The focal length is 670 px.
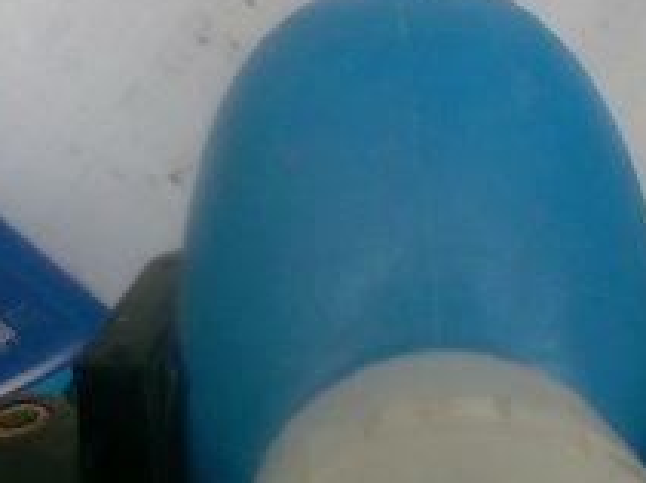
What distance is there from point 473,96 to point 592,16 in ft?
1.030

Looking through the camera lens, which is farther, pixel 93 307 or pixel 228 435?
pixel 93 307

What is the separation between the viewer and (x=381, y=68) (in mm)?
83

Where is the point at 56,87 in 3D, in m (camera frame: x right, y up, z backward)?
(-0.146, 0.085, -0.364)

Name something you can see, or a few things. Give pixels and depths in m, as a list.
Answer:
- bottle (420, 215): 0.074 m

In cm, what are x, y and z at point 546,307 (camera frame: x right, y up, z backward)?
(2.4, -0.7, -7.2)

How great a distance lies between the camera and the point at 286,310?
7.4 centimetres

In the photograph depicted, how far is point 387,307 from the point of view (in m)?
0.071

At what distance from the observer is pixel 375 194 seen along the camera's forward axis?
76mm

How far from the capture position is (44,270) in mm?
365

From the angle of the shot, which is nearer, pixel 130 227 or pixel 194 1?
pixel 194 1

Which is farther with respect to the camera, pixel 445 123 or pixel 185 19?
pixel 185 19

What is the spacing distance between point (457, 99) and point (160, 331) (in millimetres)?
46

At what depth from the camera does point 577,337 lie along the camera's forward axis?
7.2 cm

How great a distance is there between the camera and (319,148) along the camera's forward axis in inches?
3.11

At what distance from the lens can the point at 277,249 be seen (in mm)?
76

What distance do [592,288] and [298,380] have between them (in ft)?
0.114

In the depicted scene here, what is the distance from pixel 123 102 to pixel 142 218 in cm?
6.5
